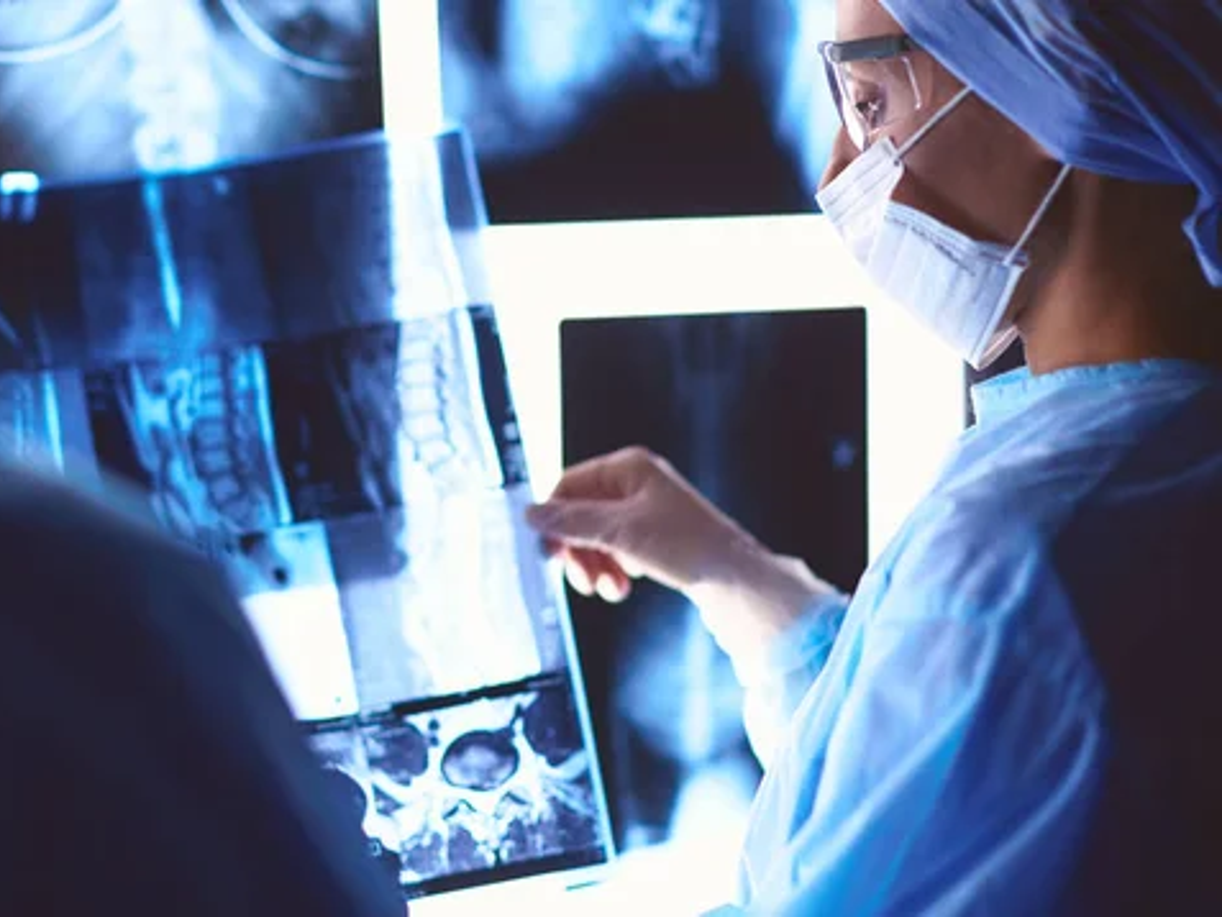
Q1. How far is the mask ear loop seen at (1038,213) from me, looking through this camera?
a: 54 cm b: 107 cm
A1. b

Q2. Please tell me how long the x-ray film seen at (283,452) is.
a: 74 cm b: 47 cm
A2. b

